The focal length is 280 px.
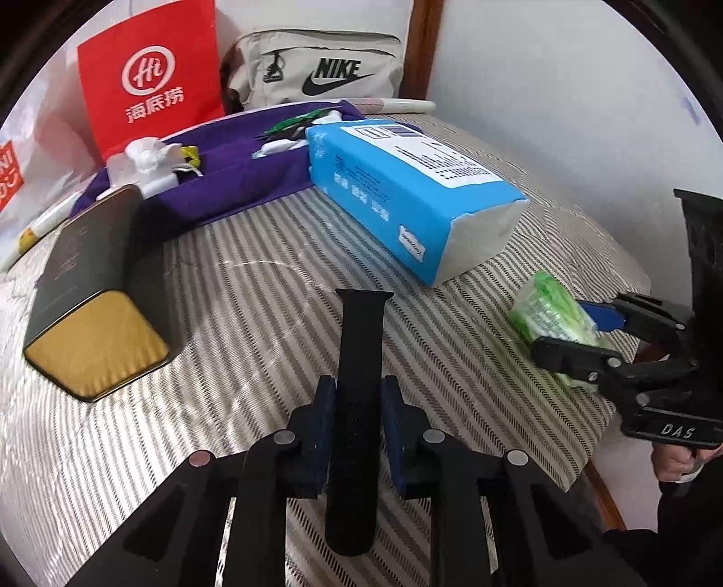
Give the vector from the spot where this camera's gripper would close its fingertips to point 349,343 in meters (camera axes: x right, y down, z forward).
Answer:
(-0.004, -0.020, 0.010)

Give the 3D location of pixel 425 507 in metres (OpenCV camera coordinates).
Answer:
(0.031, 0.086, 0.100)

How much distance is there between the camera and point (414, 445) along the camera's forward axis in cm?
7.6

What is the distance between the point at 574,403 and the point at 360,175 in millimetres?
203

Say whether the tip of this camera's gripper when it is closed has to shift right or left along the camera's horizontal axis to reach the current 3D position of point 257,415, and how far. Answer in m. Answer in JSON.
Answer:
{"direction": "left", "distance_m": 0.046}

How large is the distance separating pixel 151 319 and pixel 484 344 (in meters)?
0.180

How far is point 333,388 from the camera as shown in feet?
0.362

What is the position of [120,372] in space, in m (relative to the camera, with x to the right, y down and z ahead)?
(-0.130, 0.031, 0.109)

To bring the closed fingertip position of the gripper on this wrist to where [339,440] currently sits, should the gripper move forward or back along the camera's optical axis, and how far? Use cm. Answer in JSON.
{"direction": "back", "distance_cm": 1.8}

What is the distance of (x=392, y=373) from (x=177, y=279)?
6.01 inches

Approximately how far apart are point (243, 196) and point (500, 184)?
0.634ft

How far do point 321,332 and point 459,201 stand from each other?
0.101m

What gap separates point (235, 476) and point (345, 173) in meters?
0.188

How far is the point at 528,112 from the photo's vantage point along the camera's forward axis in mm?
379

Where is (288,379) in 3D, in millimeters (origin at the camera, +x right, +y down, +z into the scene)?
(-33, 31, 130)

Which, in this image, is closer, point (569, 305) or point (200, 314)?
point (569, 305)

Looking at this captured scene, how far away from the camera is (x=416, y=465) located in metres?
0.071

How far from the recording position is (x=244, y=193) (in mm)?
198

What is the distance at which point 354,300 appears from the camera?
15.7 cm

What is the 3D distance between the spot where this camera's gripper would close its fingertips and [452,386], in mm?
49

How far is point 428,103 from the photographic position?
1.464 feet

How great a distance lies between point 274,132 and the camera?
0.280m

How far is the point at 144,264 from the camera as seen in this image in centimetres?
11.6

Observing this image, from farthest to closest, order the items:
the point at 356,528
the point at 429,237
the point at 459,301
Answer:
1. the point at 459,301
2. the point at 429,237
3. the point at 356,528

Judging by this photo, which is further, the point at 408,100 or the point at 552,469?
the point at 408,100

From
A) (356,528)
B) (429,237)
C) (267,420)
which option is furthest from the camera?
(429,237)

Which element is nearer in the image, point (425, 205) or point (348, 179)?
point (425, 205)
